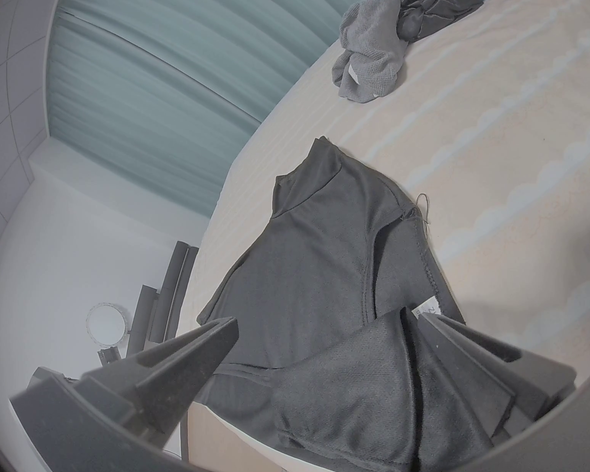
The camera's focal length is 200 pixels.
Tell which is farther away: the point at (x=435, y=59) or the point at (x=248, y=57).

The point at (x=248, y=57)

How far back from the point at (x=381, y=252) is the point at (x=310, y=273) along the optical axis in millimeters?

69 millimeters

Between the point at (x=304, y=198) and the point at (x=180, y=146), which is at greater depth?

The point at (x=180, y=146)

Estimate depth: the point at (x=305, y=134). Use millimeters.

450 millimeters

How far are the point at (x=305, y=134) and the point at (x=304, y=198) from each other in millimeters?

249 millimeters

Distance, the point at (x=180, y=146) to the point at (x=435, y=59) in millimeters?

2151 millimeters

